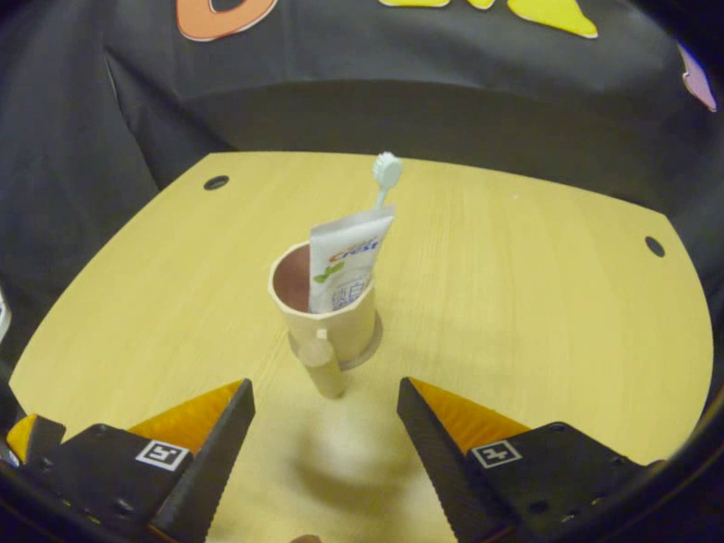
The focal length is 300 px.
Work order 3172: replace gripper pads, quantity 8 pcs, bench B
does the spot at (133, 86) sit further than 15cm away from the lens
Answer:
Yes
The spot at (263, 303): less than 50cm from camera?
Answer:
Yes
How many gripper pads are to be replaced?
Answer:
The work order calls for 8 gripper pads to be replaced.
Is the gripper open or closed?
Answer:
It's open.
Which would the camera see as farther away: the spot at (557, 222) or the spot at (148, 348)?
Answer:
spot at (557, 222)
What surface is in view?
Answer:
It's a light, wood-look tabletop with dark cloth behind it.
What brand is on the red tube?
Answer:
The tube is white; it says Crest.
how much deeper in the frame is the desktop at (518, 287) than the spot at (250, 408)
[cm] Digits only.
Answer:
14.3
